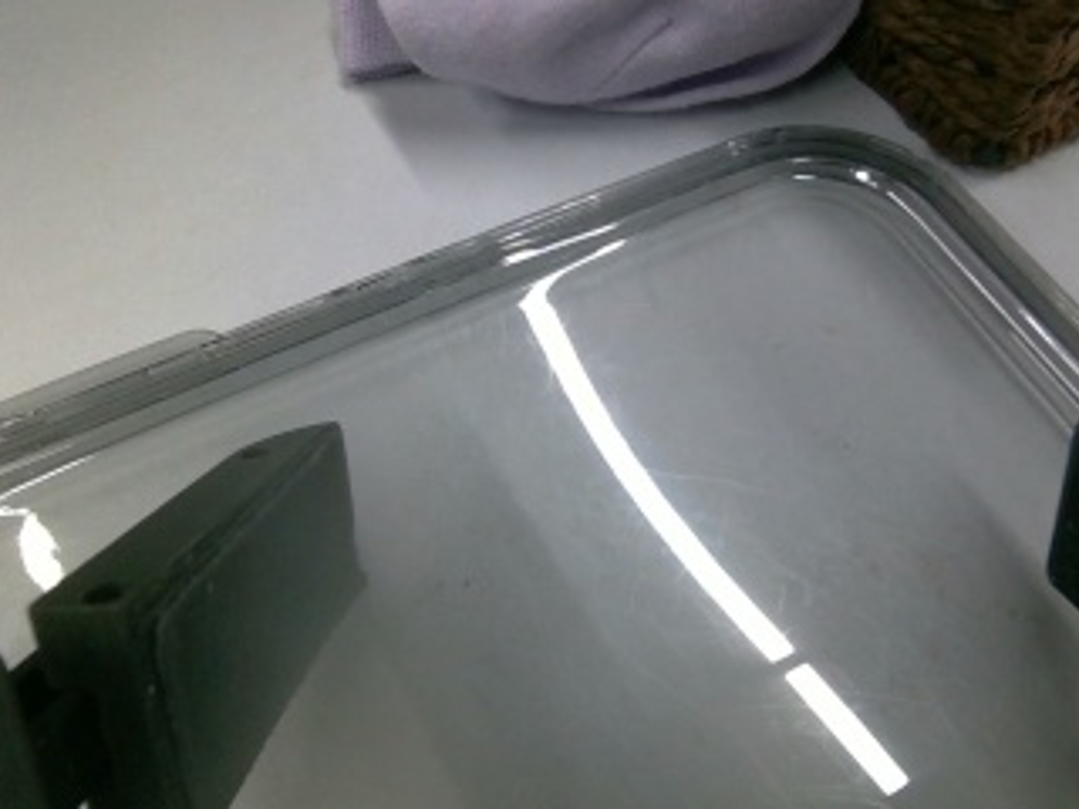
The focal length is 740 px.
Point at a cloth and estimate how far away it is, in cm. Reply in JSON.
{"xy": [628, 55], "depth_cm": 12.9}
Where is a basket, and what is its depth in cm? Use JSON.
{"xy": [1006, 75], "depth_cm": 12.0}
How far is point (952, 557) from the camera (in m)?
0.104
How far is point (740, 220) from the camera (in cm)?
13.3
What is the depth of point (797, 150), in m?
0.139
